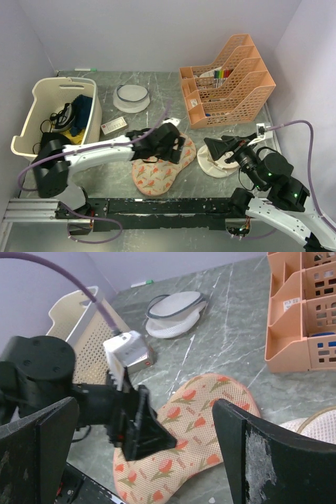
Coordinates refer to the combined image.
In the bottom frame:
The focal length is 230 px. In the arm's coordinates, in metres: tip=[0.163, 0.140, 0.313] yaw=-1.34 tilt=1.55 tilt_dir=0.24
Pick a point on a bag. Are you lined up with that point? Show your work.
Bag: pixel (201, 419)
Where the gripper would land, going straight down: (257, 493)
Error right in the image ≈ -0.056 m
Error up in the image ≈ 0.123 m
Image right, in the arm's axes = (cos(yaw), sin(yaw)) = (cos(-1.34), sin(-1.34)) = (0.229, -0.973)
Image up, in the arm's axes = (-sin(yaw), cos(yaw)) = (0.973, 0.229)
Move = error right × image right + error up × image up = -0.056 × (0.229, -0.973) + 0.123 × (0.973, 0.229) = (0.107, 0.083) m
Target = tip + move = (0.163, 0.140) + (0.107, 0.083) = (0.270, 0.223) m
Length of the move = √(0.107² + 0.083²) = 0.135 m
Lined up (within 0.02 m)? 0.135 ≥ 0.02, so no
